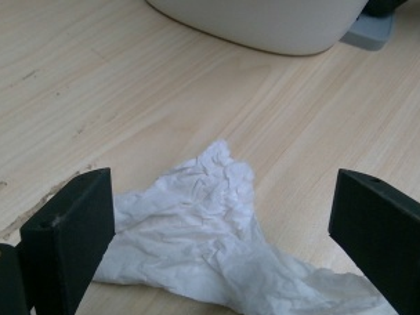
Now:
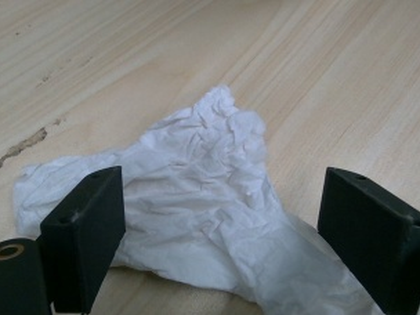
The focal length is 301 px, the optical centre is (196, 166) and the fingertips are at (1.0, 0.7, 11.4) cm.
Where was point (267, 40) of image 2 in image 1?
[258, 101]
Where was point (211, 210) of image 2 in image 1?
[210, 241]
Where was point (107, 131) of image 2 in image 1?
[128, 176]
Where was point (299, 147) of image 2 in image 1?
[281, 190]
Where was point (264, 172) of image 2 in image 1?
[252, 211]
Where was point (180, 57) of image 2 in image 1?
[187, 115]
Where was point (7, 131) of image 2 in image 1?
[50, 174]
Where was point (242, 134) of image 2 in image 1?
[235, 181]
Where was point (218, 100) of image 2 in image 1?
[217, 152]
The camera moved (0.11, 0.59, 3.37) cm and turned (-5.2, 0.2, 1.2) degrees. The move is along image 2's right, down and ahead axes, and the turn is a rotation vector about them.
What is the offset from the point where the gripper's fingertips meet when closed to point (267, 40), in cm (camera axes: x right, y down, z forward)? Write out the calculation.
Match in image 1: (258, 101)
Lens distortion: small
Corrected for the turn = (258, 101) rotated by (5.2, -0.2, -1.2) degrees = (257, 70)
Parallax in y = 70 − 40 = 30 px
Pixels from centre = 70 − 166 = -96 px
Depth = (focal length × move down − pixels from centre × move ahead) ÷ parallax = (301 × 0.59 − (-96) × 3.37) ÷ 30 = (177.59 − (-323.52)) ÷ 30 = 501.11 ÷ 30 = 16.7 cm
Right of the camera = (x − centre x) × depth ÷ focal length = (267 − 196) × 16.7 ÷ 301 = 3.9 cm
Down from the camera = (y − centre y) × depth ÷ focal length = (40 − 166) × 16.7 ÷ 301 = -7.0 cm
From the fingertips = (right, down, depth) − fingertips = (3.9, -7.0, 16.7) − (1.0, 0.7, 11.4) = (2.9, -7.7, 5.3) cm
Would the fingertips close on that exact spot? no
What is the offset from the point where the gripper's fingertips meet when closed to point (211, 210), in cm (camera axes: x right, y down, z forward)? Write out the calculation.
Match in image 1: (210, 241)
Lens distortion: small
Corrected for the turn = (210, 241) rotated by (5.2, -0.2, -1.2) degrees = (210, 212)
Parallax in y = 212 − 210 = 2 px, too small to triangulate
Depth by eye ≈ 11.3 cm
Right of the camera = (x − centre x) × depth ÷ focal length = (211 − 196) × 11.3 ÷ 301 = 0.6 cm
Down from the camera = (y − centre y) × depth ÷ focal length = (210 − 166) × 11.3 ÷ 301 = 1.7 cm
From the fingertips = (right, down, depth) − fingertips = (0.6, 1.7, 11.3) − (1.0, 0.7, 11.4) = (-0.4, 1.0, -0.1) cm
Would the fingertips close on that exact spot? yes
